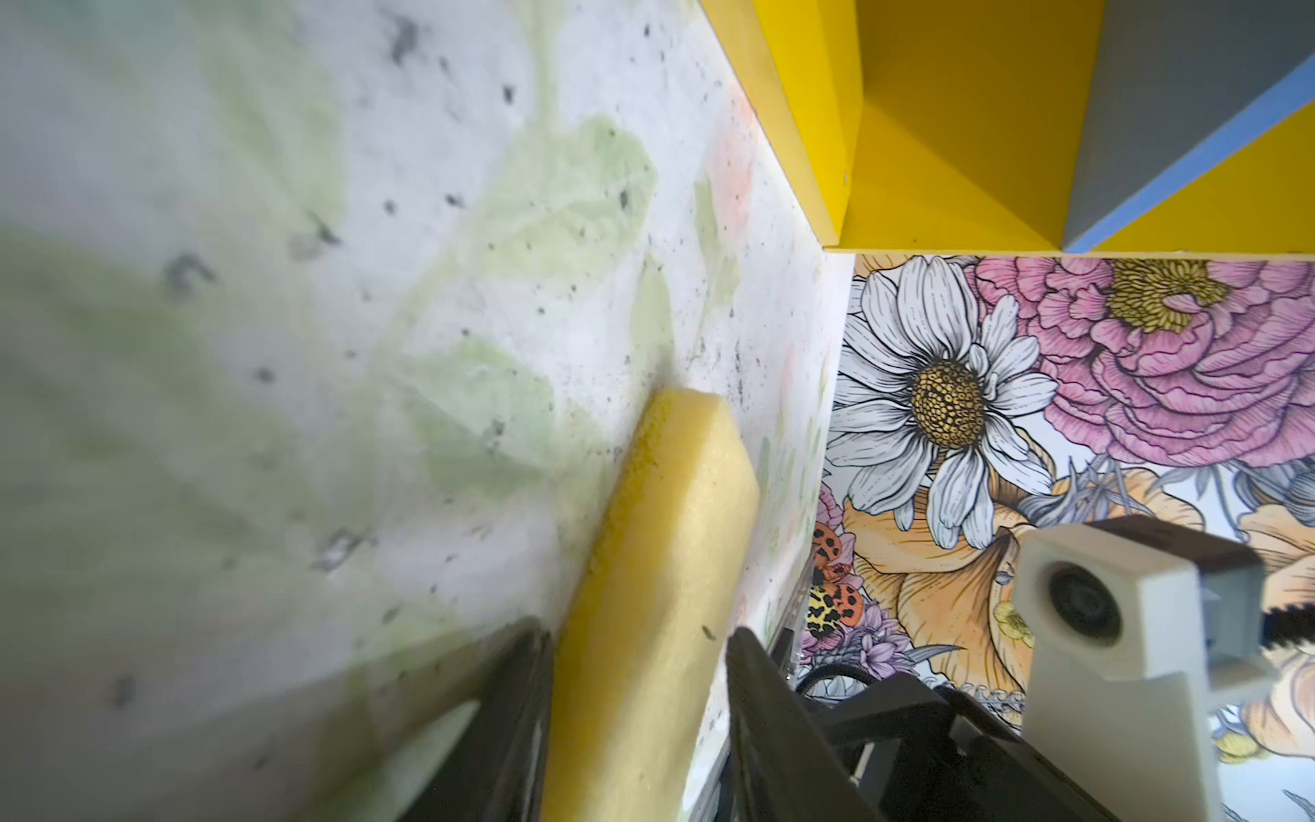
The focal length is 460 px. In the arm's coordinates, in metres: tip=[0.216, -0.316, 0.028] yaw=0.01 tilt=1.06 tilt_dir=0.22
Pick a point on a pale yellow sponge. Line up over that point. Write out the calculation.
Pale yellow sponge: pixel (655, 594)
Where the gripper would land: (621, 655)
Offset right in the image ~ 0.011 m
Offset up in the image ~ 0.008 m
Image right, in the arm's axes = (cos(yaw), sin(yaw)) = (cos(0.01), sin(0.01)) = (1.000, 0.010)
Image up, in the arm's axes = (-sin(yaw), cos(yaw)) = (-0.010, 1.000)
Move = offset right * image right + offset up * image up = 0.011 * (1.000, 0.010) + 0.008 * (-0.010, 1.000) = (0.011, 0.008) m
Target = tip + move = (0.216, -0.316) + (0.011, 0.008) = (0.227, -0.308) m
Distance to move = sqrt(0.011**2 + 0.008**2) = 0.014 m
Lined up already (within 0.02 m)? 0.014 < 0.02, so yes
